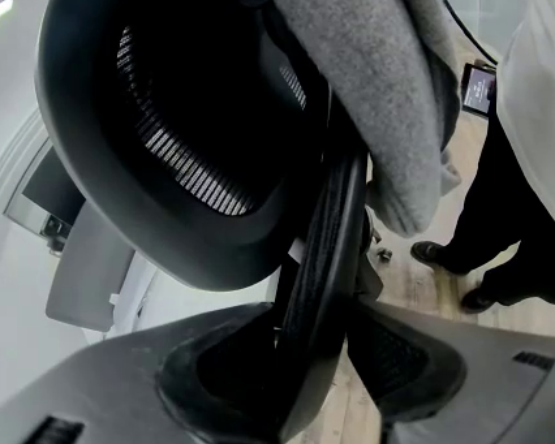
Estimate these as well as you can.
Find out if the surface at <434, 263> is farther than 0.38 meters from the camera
Yes.
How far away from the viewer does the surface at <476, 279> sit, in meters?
Maybe 0.708 meters.
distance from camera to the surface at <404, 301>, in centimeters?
I'd say 85.9 centimeters.
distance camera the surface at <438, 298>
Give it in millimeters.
778 millimeters or so.
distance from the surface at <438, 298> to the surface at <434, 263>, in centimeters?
My estimate is 18.6 centimeters.
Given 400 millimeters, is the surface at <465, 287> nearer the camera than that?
No.
